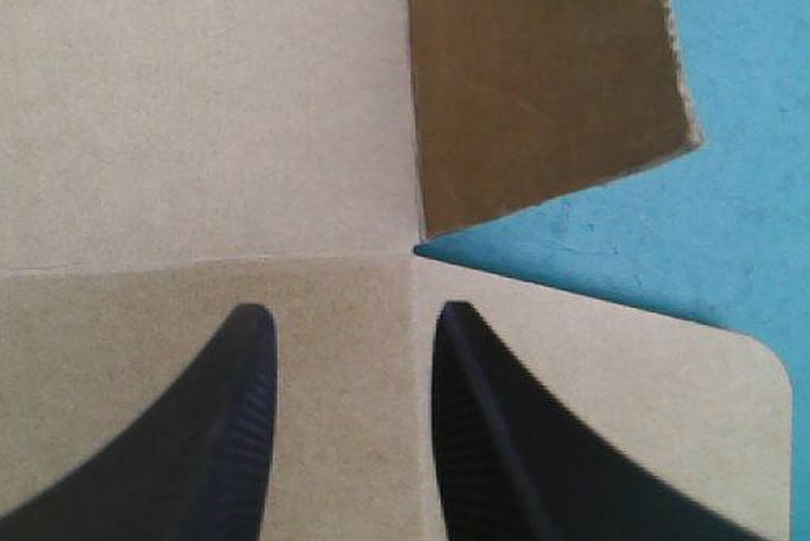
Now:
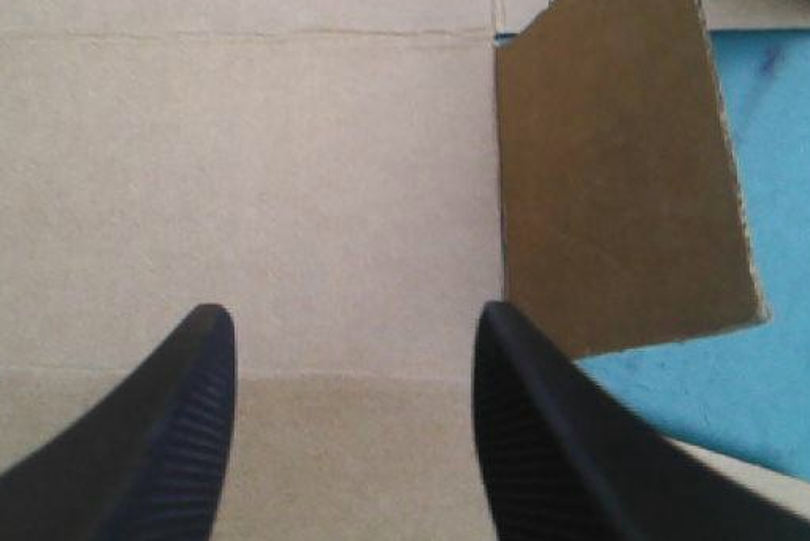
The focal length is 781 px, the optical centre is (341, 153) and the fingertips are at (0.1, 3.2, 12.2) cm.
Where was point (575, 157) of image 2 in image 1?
out of view
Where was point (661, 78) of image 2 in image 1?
out of view
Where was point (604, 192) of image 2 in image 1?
[518, 30]
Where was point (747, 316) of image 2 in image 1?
[676, 144]
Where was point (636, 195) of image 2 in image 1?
[552, 27]
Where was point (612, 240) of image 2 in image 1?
[528, 82]
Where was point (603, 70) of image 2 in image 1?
out of view
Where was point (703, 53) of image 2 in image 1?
out of view
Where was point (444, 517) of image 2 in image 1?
[361, 399]
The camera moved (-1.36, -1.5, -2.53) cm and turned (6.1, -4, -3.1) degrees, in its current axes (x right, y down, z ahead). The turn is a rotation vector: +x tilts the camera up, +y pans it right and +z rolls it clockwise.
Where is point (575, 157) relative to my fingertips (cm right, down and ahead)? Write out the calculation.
In image 1: out of view, so can't triangulate
Estimated depth ~ 19.3 cm
Right of the camera = (x - centre x) * depth / focal length = (575 - 341) * 19.3 / 781 = 5.8 cm
Down from the camera = (y - centre y) * depth / focal length = (157 - 153) * 19.3 / 781 = 0.1 cm
Offset = (right, down, depth) - fingertips = (5.8, 0.1, 19.3) - (0.1, 3.2, 12.2) = (5.7, -3.1, 7.1) cm
Between the fingers? no
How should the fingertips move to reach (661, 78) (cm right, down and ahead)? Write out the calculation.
In image 1: out of view, so can't triangulate
Estimated depth ~ 16.3 cm
Right of the camera = (x - centre x) * depth / focal length = (661 - 341) * 16.3 / 781 = 6.7 cm
Down from the camera = (y - centre y) * depth / focal length = (78 - 153) * 16.3 / 781 = -1.6 cm
Offset = (right, down, depth) - fingertips = (6.7, -1.6, 16.3) - (0.1, 3.2, 12.2) = (6.6, -4.8, 4.1) cm
Between the fingers? no
